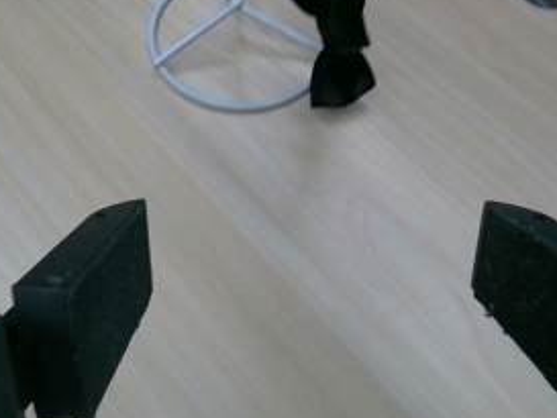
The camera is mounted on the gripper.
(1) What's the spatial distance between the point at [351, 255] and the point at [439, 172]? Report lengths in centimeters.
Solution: ~8.5 centimeters
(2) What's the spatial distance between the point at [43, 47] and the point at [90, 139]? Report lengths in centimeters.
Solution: ~8.7 centimeters
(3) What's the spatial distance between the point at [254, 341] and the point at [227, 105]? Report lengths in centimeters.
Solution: ~15.4 centimeters
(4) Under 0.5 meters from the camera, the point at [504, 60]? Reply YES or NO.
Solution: YES
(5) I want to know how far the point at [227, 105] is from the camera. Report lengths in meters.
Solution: ~0.298 meters
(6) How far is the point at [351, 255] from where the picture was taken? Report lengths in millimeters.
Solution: ~271 millimeters
